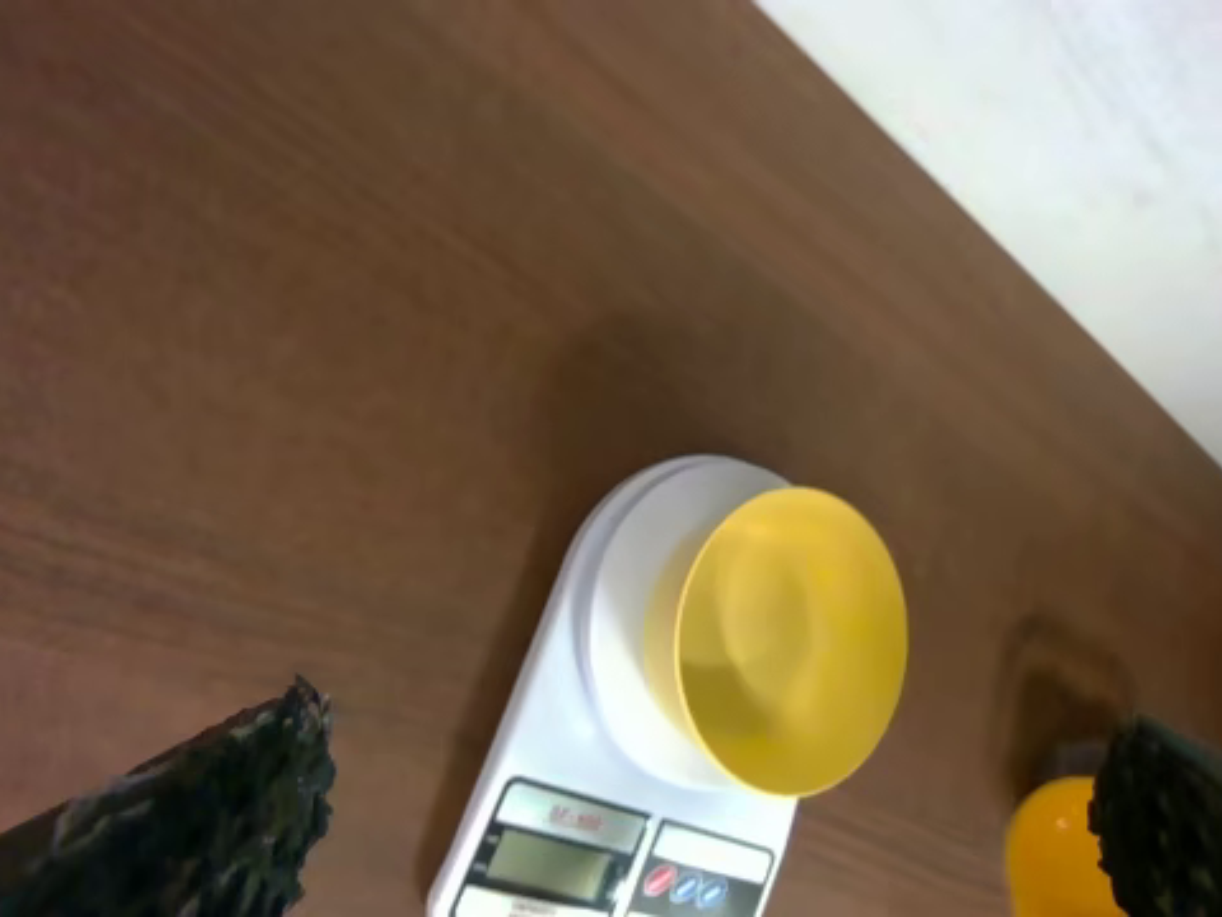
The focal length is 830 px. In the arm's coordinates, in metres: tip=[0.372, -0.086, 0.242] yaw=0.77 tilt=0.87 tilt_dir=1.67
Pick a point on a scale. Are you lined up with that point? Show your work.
Scale: pixel (609, 826)
Spot straight below the gripper: (304, 658)
Error right in the image: about 0.117 m
Error up in the image: about -0.069 m
Image right, in the arm's axes = (cos(yaw), sin(yaw)) = (cos(0.77), sin(0.77)) = (0.718, 0.696)
Image up, in the arm's axes = (-sin(yaw), cos(yaw)) = (-0.696, 0.718)
Move = error right * image right + error up * image up = 0.117 * (0.718, 0.696) + (-0.069) * (-0.696, 0.718) = (0.132, 0.032) m
Target = tip + move = (0.372, -0.086) + (0.132, 0.032) = (0.504, -0.054) m
Distance to move = sqrt(0.132^2 + 0.032^2) = 0.136 m
Lined up (within 0.02 m)? 0.136 >= 0.02, so no
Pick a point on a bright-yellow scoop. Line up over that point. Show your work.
Bright-yellow scoop: pixel (780, 638)
Spot straight below the gripper: (304, 658)
Error right in the image: about 0.189 m
Error up in the image: about 0.006 m
Image right, in the arm's axes = (cos(yaw), sin(yaw)) = (cos(0.77), sin(0.77)) = (0.718, 0.696)
Image up, in the arm's axes = (-sin(yaw), cos(yaw)) = (-0.696, 0.718)
Move = error right * image right + error up * image up = 0.189 * (0.718, 0.696) + 0.006 * (-0.696, 0.718) = (0.132, 0.136) m
Target = tip + move = (0.372, -0.086) + (0.132, 0.136) = (0.504, 0.050) m
Distance to move = sqrt(0.132^2 + 0.136^2) = 0.190 m
Lined up already (within 0.02 m)? 0.190 >= 0.02, so no
